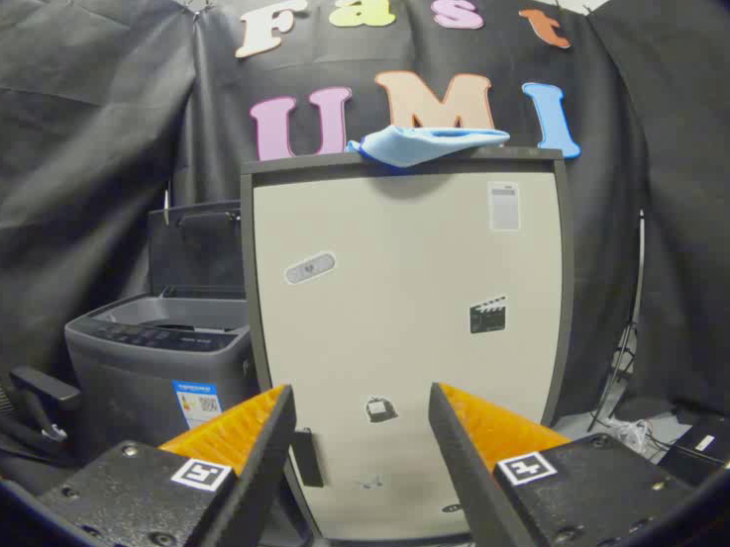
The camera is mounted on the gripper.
- Say which is more distant from the camera: pixel 315,110 or pixel 557,260.
A) pixel 315,110 B) pixel 557,260
- A
- Distance of pixel 300,419 from camera < 15 centimetres?
A) No B) Yes
- A
- is pixel 422,102 nearer to camera compared to pixel 324,214
A) Yes B) No
- B
- I'm trying to tell which is farther from the camera, pixel 618,217 or pixel 341,251.
A) pixel 341,251 B) pixel 618,217
- B
- I want to know how far pixel 557,260 is from pixel 422,102.
A) 136.3 centimetres B) 64.7 centimetres
- B
